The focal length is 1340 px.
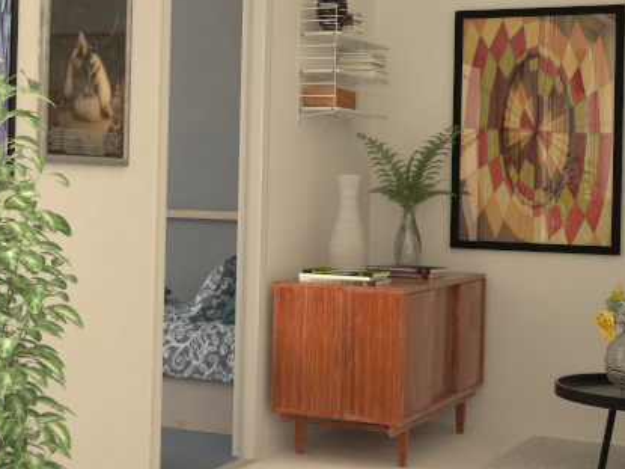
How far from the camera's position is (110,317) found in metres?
4.32

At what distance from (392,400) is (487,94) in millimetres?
1804

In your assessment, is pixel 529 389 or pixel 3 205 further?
pixel 529 389

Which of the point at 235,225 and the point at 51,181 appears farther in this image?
the point at 235,225

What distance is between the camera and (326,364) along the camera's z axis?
5401 millimetres

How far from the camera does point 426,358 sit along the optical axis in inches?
221

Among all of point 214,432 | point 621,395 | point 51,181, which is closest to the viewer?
point 51,181

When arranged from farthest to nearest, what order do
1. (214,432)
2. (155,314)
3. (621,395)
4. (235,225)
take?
1. (235,225)
2. (214,432)
3. (621,395)
4. (155,314)

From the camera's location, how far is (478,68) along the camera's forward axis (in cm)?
645

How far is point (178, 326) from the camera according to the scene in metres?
6.13

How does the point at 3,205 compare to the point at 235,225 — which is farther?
the point at 235,225

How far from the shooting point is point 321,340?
5.41m

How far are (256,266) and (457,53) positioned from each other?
172 centimetres

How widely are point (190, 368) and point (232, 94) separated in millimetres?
1616

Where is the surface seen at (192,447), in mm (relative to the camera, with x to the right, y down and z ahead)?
(-512, 899, 5684)

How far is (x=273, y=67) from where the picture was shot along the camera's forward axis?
5494 millimetres

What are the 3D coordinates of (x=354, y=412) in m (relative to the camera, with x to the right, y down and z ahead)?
(0.16, 0.70, 5.36)

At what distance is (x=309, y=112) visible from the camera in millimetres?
5882

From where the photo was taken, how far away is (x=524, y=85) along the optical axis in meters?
6.37

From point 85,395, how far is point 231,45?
3137mm

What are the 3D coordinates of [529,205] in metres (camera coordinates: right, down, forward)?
(1.00, -0.14, 6.38)

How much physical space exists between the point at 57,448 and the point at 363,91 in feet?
12.2

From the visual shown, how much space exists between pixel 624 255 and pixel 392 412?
156cm
